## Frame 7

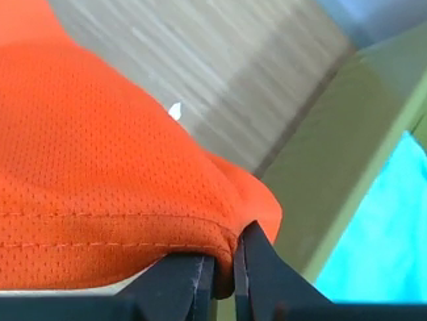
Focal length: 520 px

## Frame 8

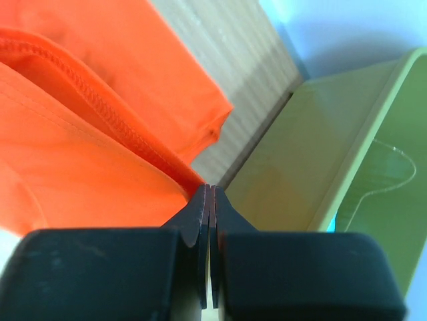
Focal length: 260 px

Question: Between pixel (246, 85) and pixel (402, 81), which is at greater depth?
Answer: pixel (246, 85)

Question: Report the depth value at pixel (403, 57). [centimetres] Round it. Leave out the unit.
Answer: 29

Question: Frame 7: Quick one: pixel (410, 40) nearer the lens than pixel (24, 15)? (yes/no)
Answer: no

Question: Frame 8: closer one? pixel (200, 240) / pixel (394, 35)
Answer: pixel (200, 240)

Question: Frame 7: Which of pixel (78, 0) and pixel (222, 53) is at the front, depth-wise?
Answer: pixel (78, 0)

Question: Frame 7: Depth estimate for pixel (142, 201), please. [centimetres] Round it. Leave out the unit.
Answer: 12

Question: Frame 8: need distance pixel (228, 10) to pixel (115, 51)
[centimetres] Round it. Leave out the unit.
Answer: 16

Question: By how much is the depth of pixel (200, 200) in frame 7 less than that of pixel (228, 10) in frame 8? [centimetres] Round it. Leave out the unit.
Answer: 21

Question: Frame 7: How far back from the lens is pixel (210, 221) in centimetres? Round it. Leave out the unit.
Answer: 12

